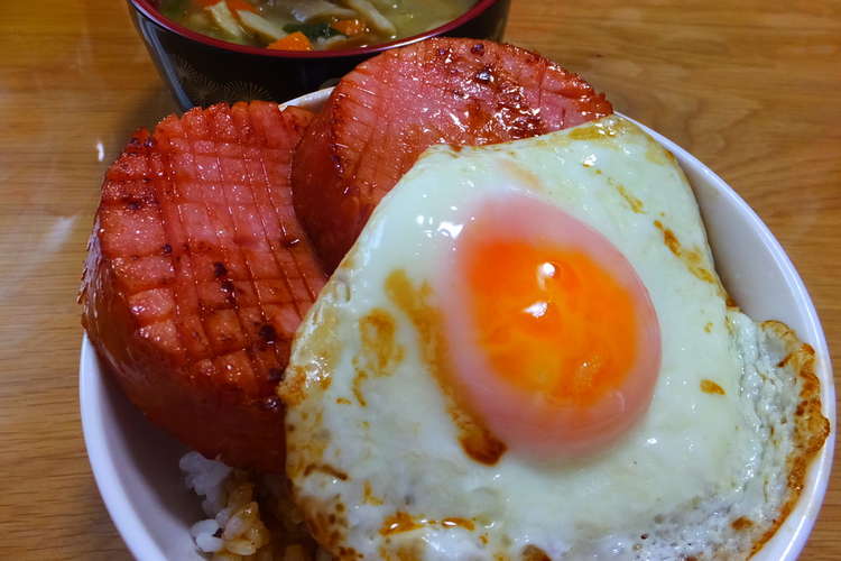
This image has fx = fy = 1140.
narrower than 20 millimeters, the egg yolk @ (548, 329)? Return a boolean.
False

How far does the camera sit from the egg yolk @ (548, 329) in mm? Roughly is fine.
187 millimeters

